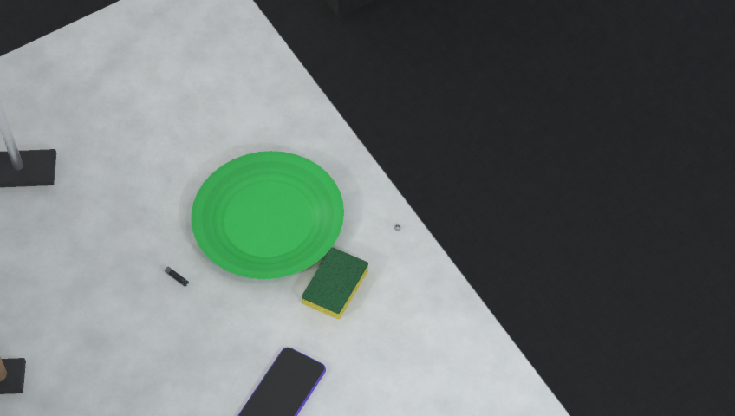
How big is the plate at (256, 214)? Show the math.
Real size ≈ 24.6 cm
Edges: (191, 214), (343, 214)
Size in the image = 343 - 191 = 152 px
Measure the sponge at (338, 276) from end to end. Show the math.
Real size ≈ 10.7 cm
Edges: (318, 311), (351, 255)
Size in the image = sqrt((351 - 318)^2 + (311 - 255)^2) = 65 px
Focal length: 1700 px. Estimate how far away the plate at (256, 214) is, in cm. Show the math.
Depth = focal length * real size / size in the image = 1700 * 24.6 / 152 = 275.1 cm
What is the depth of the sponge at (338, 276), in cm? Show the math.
Depth = focal length * real size / size in the image = 1700 * 10.7 / 65 = 279.8 cm
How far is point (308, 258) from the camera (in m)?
2.710
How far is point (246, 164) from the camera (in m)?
2.813
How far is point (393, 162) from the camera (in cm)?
374.9
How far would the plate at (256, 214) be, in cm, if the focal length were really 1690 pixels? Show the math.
Depth = focal length * real size / size in the image = 1690 * 24.6 / 152 = 273.5 cm
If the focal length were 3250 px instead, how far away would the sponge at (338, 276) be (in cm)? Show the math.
Depth = focal length * real size / size in the image = 3250 * 10.7 / 65 = 535.0 cm
